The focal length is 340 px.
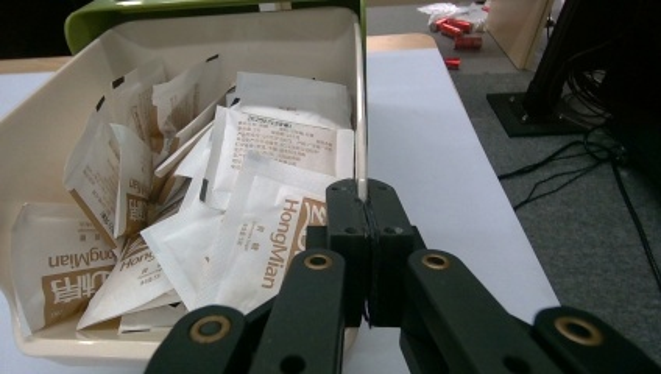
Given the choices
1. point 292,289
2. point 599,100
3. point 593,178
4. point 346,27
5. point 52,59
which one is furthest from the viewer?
point 599,100

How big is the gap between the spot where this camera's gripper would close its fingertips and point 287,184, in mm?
46

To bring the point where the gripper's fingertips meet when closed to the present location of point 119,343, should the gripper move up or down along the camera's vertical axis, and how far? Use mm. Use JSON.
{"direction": "down", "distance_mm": 43}

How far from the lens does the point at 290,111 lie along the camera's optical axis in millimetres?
181

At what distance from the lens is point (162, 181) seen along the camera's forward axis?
0.171 metres

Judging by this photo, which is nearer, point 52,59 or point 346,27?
point 346,27

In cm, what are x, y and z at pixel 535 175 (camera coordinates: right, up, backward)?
(71.1, 3.9, -116.6)

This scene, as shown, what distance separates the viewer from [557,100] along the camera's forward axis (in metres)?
1.318

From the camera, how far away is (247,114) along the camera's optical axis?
0.160 meters

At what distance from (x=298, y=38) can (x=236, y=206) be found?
0.100 meters

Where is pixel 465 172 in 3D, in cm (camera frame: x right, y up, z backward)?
(9.9, 1.1, -24.7)

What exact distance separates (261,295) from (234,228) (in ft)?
0.096

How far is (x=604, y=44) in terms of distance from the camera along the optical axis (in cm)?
114.5

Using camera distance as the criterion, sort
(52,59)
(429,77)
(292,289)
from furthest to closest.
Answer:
(52,59) > (429,77) > (292,289)

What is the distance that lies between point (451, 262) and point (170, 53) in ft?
0.620

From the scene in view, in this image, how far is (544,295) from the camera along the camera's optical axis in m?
0.179

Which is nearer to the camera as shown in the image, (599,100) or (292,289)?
(292,289)

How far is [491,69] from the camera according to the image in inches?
66.68

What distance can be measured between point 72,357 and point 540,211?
3.965 feet

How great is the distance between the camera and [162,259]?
0.440ft

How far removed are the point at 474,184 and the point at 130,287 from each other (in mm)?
213

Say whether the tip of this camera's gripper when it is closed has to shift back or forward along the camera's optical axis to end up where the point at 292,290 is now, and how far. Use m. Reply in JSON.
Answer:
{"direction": "back", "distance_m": 0.051}

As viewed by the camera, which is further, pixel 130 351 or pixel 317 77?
pixel 317 77

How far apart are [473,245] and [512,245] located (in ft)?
0.074

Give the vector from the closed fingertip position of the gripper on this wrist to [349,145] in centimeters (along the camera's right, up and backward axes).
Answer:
(0.1, 2.7, -5.5)

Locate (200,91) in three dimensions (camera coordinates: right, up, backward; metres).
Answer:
(-0.073, 0.054, -0.190)

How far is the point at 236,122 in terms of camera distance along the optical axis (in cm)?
15.7
